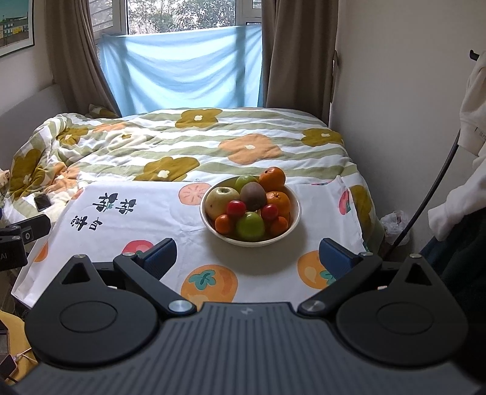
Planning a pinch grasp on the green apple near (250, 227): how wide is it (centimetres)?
5.0 centimetres wide.

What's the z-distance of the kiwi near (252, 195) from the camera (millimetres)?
Looks like 419 millimetres.

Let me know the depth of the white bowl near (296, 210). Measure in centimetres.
About 44.6 centimetres.

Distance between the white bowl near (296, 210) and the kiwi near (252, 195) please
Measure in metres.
Approximately 0.099 metres.

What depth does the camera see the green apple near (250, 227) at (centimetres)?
38.4 centimetres or so.

